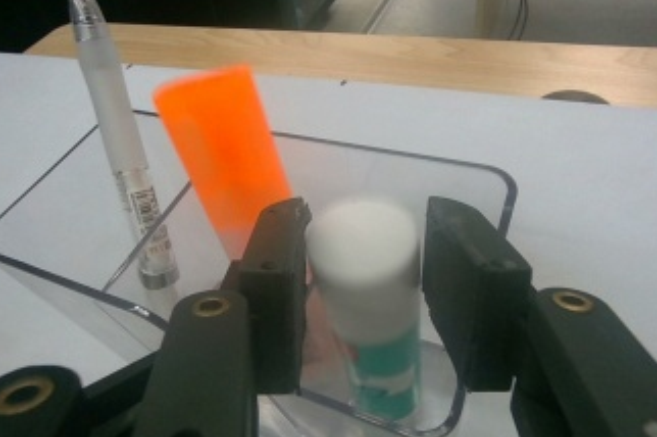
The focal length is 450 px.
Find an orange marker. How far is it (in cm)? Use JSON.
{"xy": [209, 107], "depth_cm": 10.8}
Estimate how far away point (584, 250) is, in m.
0.205
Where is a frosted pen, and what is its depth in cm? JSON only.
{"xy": [94, 47], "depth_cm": 12.9}
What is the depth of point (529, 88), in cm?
31.4
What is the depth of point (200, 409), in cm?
5.2
